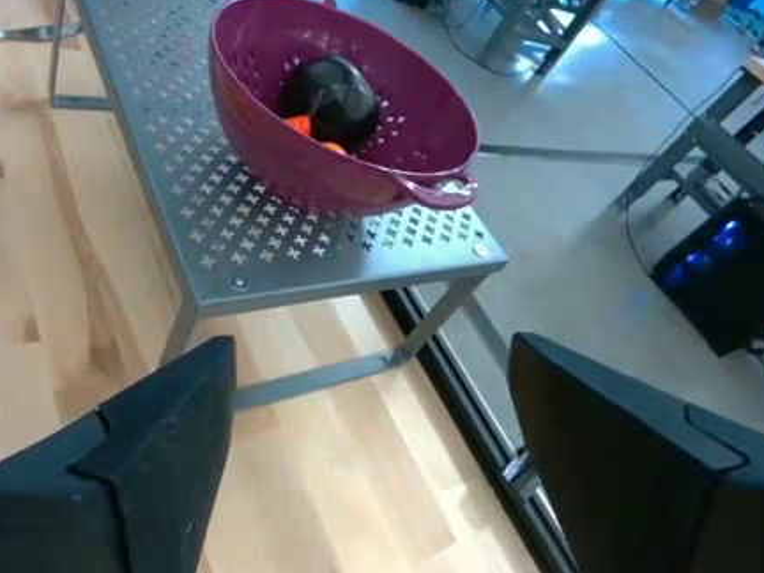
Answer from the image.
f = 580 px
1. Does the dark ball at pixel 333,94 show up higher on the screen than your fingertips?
Yes
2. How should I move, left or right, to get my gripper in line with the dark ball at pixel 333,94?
Left
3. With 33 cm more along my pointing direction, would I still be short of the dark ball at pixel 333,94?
No
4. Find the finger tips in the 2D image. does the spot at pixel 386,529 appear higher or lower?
Lower
